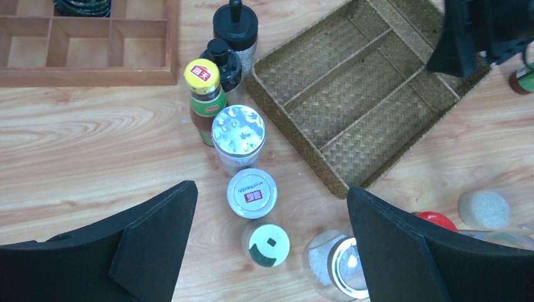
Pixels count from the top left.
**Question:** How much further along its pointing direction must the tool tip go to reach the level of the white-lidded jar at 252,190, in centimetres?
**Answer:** The white-lidded jar at 252,190 is 9.6 cm ahead.

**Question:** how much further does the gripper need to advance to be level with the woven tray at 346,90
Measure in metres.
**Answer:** About 0.317 m, forward only.

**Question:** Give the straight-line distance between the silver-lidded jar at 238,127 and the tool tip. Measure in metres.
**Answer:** About 0.150 m from the silver-lidded jar at 238,127.

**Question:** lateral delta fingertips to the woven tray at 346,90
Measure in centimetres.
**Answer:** About 12.7 cm right.

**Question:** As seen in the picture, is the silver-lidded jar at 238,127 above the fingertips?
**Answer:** Yes.

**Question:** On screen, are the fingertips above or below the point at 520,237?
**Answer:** The fingertips appear above the point at 520,237 in the photo.

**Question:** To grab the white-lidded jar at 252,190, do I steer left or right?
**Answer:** Left, I think.

